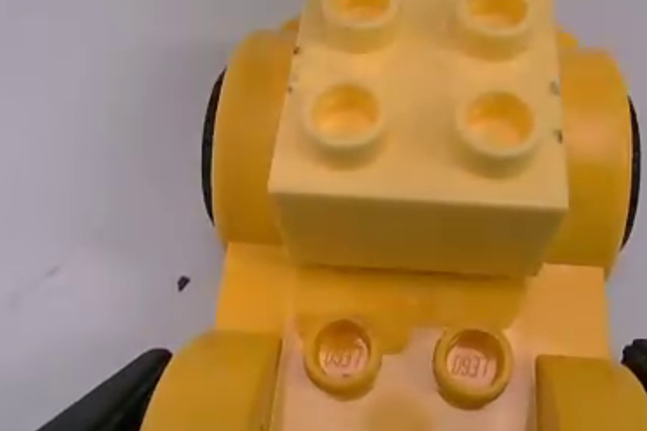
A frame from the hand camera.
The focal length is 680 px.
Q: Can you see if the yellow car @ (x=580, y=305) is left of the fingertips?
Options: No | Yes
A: No
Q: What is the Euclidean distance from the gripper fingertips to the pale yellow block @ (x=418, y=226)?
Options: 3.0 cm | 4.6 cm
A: 3.0 cm
